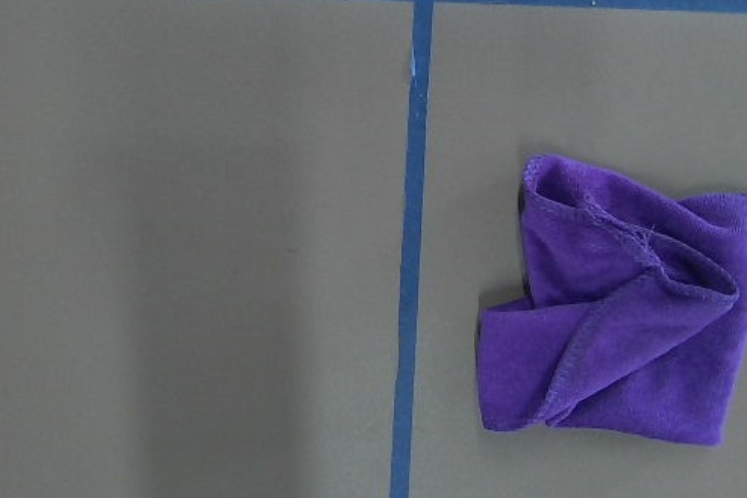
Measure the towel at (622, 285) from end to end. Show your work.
Real size ≈ 12.3 cm
Opposite edges: (594, 427), (643, 186)
Size in pixels = √((643 − 594)² + (427 − 186)²) = 246 px
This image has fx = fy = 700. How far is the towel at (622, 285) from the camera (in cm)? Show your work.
Depth = focal length × real size / size in pixels = 700 × 12.3 / 246 = 35.0 cm
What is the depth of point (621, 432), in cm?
34.9
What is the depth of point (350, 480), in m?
0.376
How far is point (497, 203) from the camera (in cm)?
36.9
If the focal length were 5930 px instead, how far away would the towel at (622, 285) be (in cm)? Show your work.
Depth = focal length × real size / size in pixels = 5930 × 12.3 / 246 = 296.5 cm
